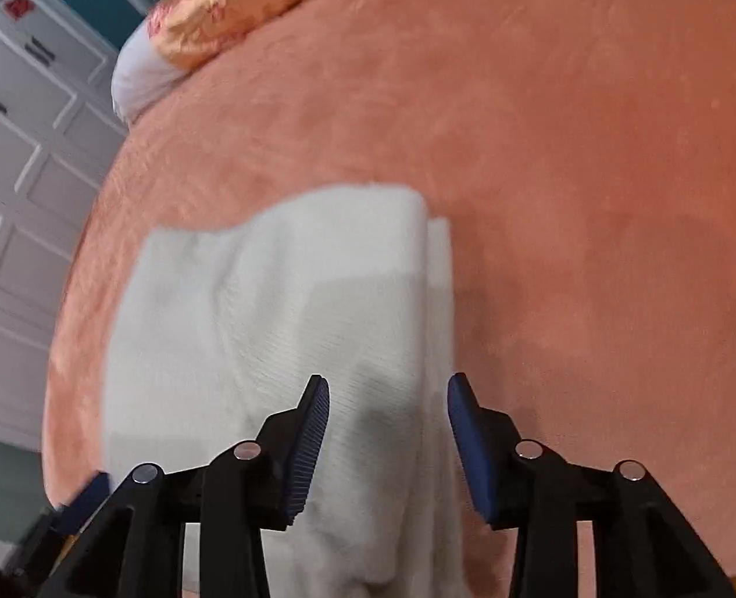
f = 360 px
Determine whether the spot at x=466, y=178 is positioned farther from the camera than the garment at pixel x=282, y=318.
yes
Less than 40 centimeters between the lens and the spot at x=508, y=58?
yes
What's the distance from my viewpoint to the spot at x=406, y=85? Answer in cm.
30.3 centimeters
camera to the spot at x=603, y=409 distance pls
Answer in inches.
5.7 inches
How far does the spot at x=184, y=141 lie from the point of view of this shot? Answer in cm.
54.3 centimeters
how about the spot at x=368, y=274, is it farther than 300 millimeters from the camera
no
